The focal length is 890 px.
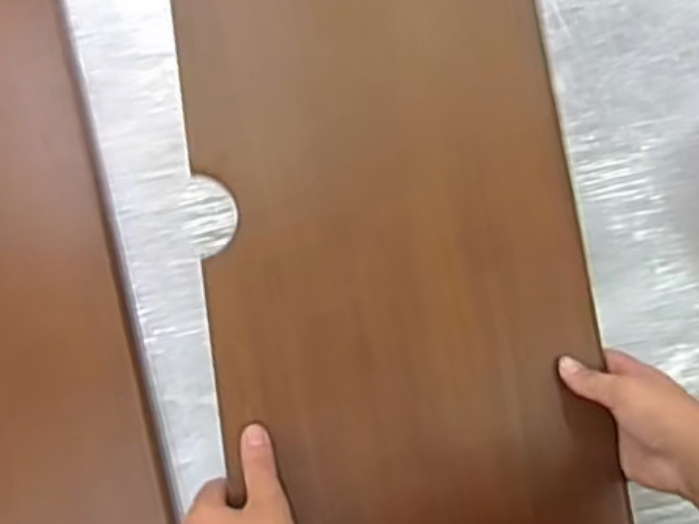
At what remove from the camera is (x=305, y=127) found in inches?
28.22

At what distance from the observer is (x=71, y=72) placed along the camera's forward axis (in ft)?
3.388

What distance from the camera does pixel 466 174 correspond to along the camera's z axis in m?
0.736

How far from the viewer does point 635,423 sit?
2.156 feet

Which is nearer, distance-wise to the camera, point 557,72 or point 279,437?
point 279,437

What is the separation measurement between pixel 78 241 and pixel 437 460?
0.436 metres

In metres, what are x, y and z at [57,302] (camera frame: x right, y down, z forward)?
(-0.288, 0.040, 0.892)

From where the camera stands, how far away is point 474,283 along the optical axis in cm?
73.6

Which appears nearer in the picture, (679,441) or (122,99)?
(679,441)

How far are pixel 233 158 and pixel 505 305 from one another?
254 millimetres

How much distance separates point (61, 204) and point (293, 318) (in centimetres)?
35.8

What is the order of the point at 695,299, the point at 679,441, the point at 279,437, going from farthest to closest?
the point at 695,299
the point at 279,437
the point at 679,441

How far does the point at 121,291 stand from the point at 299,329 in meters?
0.273

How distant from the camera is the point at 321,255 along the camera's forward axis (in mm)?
717

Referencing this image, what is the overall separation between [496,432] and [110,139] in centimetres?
58.9

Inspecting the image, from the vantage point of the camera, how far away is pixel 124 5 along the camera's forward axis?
1192 millimetres

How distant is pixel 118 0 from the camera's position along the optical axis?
1.198m

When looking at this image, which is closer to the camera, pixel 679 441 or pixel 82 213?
pixel 679 441

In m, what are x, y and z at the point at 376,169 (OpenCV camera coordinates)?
(0.022, -0.076, 0.724)

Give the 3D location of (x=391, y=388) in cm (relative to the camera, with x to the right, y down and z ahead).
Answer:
(3.4, 10.1, 71.6)

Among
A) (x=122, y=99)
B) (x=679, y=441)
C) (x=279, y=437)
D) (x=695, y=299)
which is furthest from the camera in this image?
(x=122, y=99)

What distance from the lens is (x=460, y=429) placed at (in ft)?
2.366

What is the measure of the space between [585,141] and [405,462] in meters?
0.392
